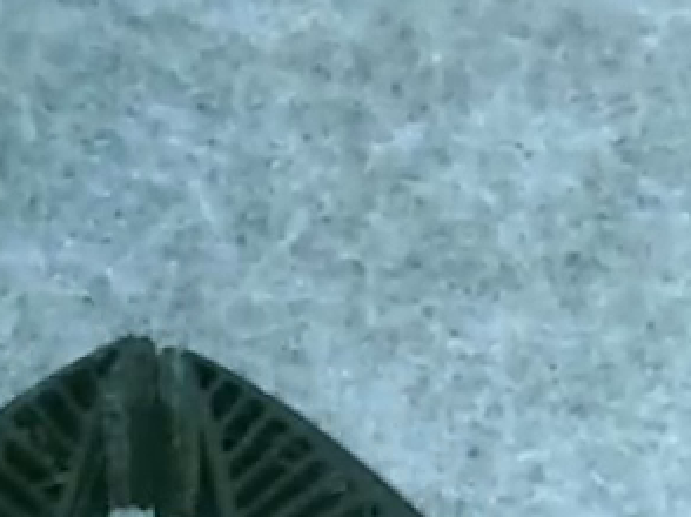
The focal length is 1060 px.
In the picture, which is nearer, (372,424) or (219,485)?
(219,485)

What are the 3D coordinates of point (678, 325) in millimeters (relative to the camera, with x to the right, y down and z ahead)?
(42, 8, 141)

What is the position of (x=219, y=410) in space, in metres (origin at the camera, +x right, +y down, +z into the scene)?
(-0.013, 0.016, 0.113)

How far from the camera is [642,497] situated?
14.5 centimetres

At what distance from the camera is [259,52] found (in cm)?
12.4

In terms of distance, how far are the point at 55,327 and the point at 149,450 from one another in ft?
0.069

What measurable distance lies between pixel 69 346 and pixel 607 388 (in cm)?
6.8

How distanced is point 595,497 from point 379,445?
29 mm

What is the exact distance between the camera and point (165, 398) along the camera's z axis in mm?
116

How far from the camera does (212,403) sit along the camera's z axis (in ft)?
0.370

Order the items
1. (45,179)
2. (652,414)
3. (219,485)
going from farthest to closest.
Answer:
1. (652,414)
2. (45,179)
3. (219,485)

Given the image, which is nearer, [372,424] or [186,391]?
[186,391]

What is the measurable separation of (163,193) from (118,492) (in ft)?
0.115

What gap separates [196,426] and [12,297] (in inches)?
1.19

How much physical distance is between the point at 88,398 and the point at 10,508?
0.062 ft

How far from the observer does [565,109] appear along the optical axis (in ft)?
0.433

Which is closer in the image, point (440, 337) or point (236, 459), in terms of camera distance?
point (236, 459)

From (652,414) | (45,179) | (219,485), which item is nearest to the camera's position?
(219,485)

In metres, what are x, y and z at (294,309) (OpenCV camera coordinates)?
(-0.006, 0.006, 0.131)

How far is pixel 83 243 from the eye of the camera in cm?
12.4

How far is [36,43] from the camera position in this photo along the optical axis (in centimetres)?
11.8

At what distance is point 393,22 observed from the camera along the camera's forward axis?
0.126m

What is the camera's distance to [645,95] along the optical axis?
0.437ft
